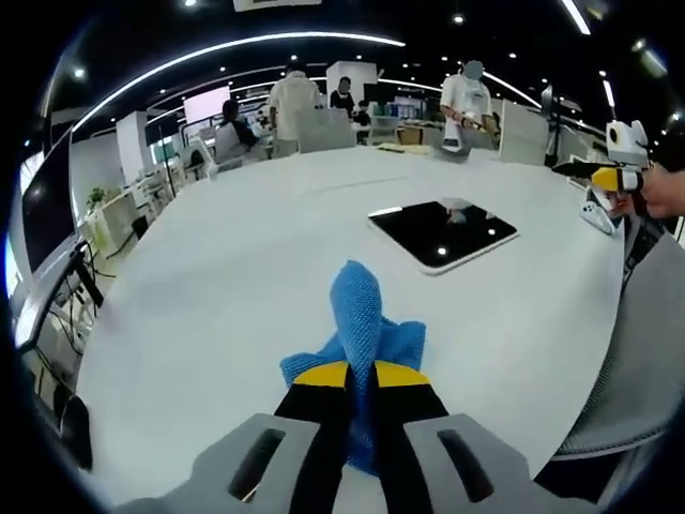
For this image, determine the depth of the white desk at (214,289). -> It's roughly 9.5 inches from the lens.
From this vantage point, how far off is the surface at (294,271)? -> 10.4 inches or so.
I wonder if the surface at (229,167) is further away from the camera than the surface at (309,246). (yes/no) -> Yes
need distance the white desk at (214,289) to the blue cloth at (362,321) -> Looks like 8.5 inches.
what is distance between the surface at (229,167) and the surface at (309,246) -> Estimated: 78.3 inches.
